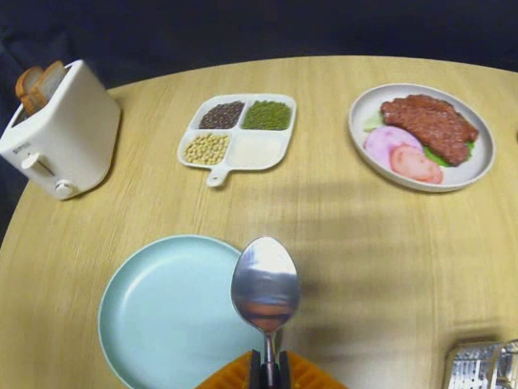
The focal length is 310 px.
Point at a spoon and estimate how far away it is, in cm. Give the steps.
Position in the image: (265, 291)
Endpoints: (245, 320), (299, 297)
Apparent size = sqrt((299 - 245)^2 + (320 - 297)^2) = 59 px
Real size: about 2.9 cm
Distance = focal length * real size / apparent size = 310 * 2.9 / 59 = 15.2 cm
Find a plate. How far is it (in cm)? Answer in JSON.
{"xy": [175, 334], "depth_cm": 32.1}
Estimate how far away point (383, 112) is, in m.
0.404
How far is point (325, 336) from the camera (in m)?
0.300
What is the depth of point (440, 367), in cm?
25.7
